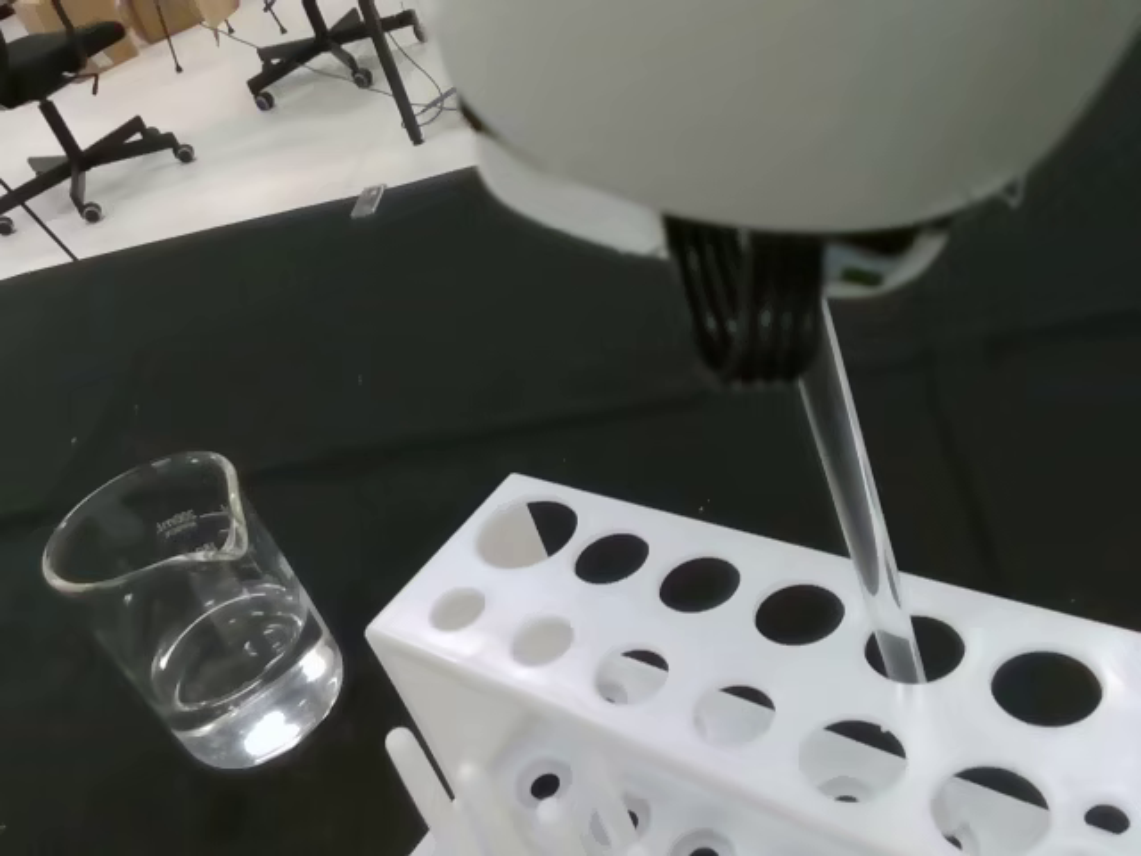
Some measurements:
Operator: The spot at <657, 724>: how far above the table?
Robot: 3.5 inches
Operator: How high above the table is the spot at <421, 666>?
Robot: 3.1 inches
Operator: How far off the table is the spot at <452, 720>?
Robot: 1.9 inches
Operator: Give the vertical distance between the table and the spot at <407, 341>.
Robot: 0.0 inches
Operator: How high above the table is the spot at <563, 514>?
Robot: 3.1 inches
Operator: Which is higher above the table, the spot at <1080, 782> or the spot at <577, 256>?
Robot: the spot at <1080, 782>
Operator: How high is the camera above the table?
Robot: 11.5 inches
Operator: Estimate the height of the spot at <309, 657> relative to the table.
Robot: 0.9 inches
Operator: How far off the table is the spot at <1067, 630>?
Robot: 3.5 inches
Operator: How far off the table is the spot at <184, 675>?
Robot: 2.0 inches
